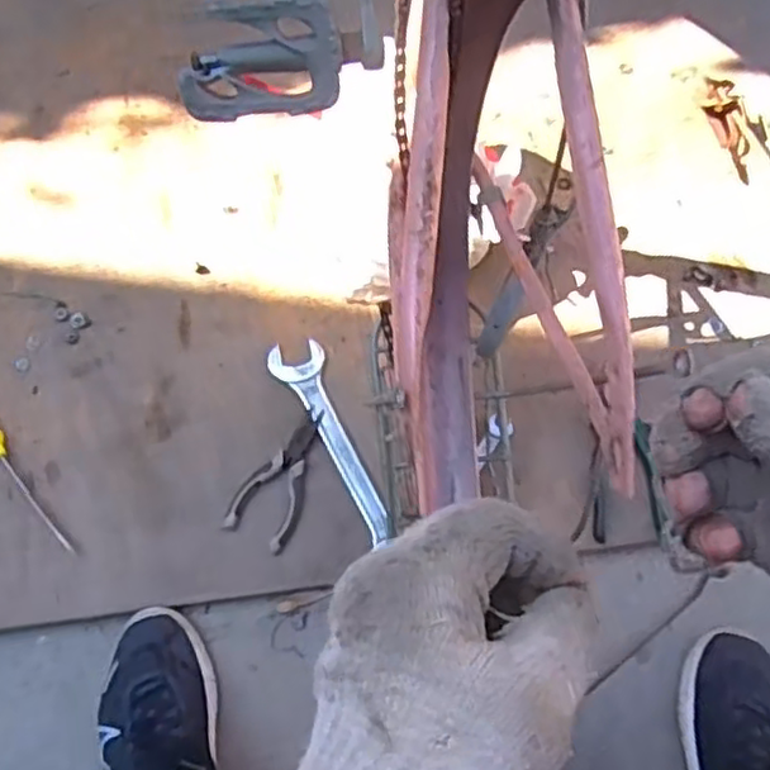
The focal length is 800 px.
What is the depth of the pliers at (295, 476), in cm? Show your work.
Edge pixels: (319, 413), (223, 530)
Physical size parallel to the image plane ≈ 15.7 cm
Size in the image = √((319 - 223)² + (530 - 413)²) = 151 px
Depth = focal length × physical size / size in the image = 800 × 15.7 / 151 = 83.2 cm
